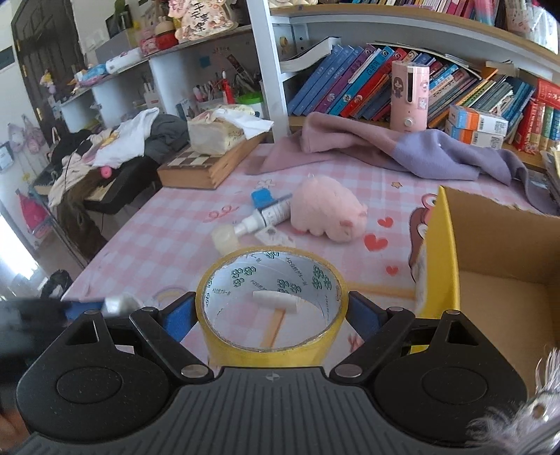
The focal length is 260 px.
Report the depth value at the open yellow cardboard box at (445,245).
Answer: 0.182 m
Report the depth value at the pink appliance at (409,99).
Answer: 0.421 m
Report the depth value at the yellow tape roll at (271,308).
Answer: 0.293 m
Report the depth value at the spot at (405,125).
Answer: 0.463 m
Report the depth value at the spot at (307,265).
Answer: 0.147 m
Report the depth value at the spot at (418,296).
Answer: 0.243 m
